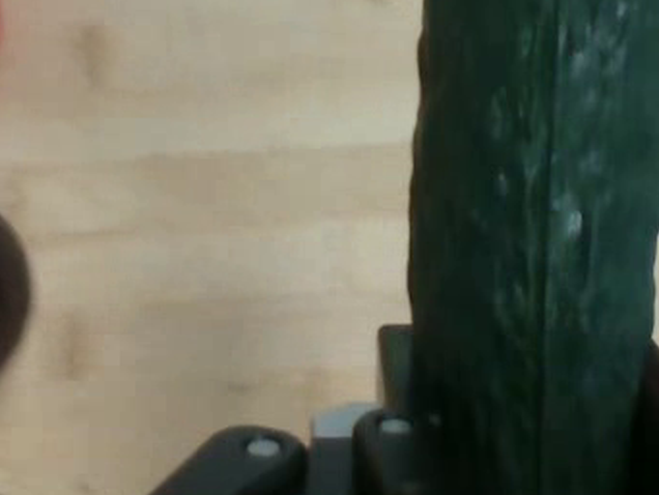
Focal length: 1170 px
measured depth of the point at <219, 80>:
38.5 centimetres
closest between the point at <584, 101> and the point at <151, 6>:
the point at <584, 101>
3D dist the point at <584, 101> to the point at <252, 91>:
25.9 centimetres
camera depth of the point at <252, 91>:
38.5 centimetres
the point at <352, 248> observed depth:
38.0 centimetres
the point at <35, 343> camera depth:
37.2 centimetres
